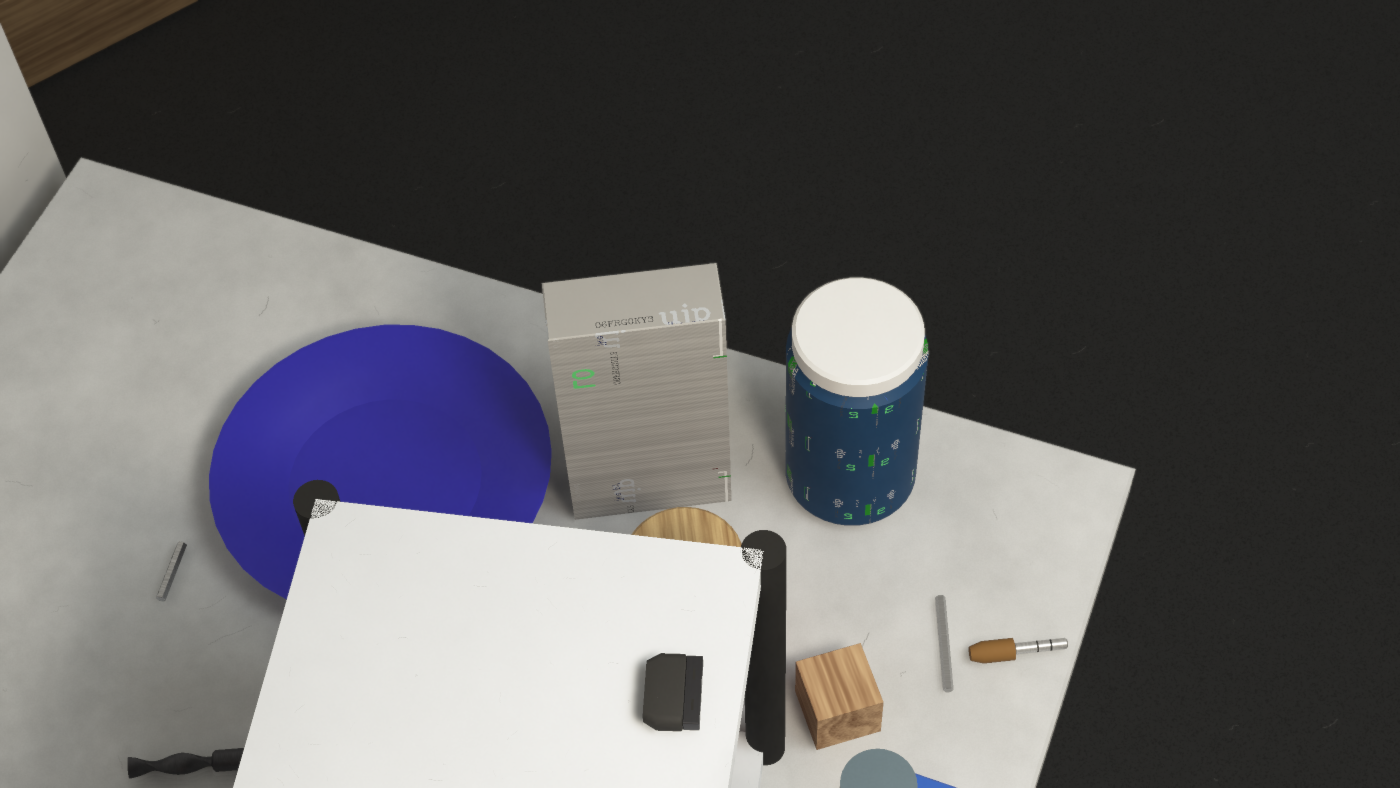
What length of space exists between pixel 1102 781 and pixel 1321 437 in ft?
1.399

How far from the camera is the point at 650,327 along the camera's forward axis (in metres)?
1.110

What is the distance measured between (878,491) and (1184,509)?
0.881 meters

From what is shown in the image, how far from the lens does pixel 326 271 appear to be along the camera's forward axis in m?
1.365

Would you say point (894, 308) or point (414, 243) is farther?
point (414, 243)

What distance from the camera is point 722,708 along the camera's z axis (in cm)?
95.2

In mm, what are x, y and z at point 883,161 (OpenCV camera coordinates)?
(192, -244, 2268)

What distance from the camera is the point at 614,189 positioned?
7.406ft

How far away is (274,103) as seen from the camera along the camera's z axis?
2.338 metres

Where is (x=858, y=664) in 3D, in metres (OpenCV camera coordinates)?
(0.085, 0.145, 1.160)

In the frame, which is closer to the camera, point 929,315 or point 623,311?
point 623,311

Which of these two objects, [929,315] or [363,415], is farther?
[929,315]

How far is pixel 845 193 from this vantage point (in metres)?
2.245

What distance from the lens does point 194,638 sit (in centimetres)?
122.2

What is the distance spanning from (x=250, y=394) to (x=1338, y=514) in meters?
1.133

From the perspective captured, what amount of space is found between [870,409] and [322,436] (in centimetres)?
34.9

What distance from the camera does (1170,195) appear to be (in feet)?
7.320
